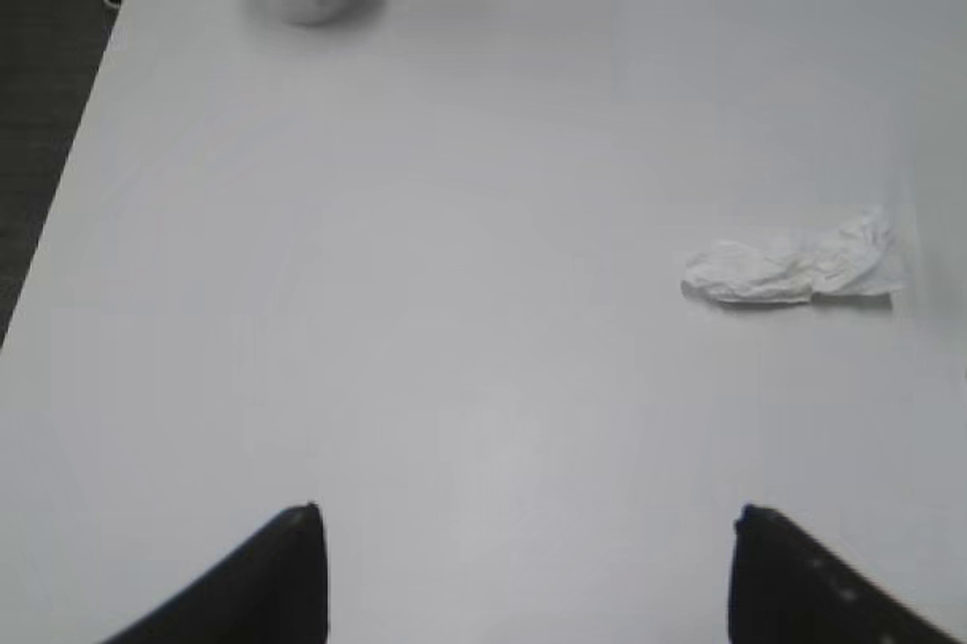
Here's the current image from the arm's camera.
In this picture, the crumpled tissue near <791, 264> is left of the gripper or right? right
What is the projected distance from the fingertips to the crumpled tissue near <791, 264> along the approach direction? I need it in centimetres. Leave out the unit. 27.0
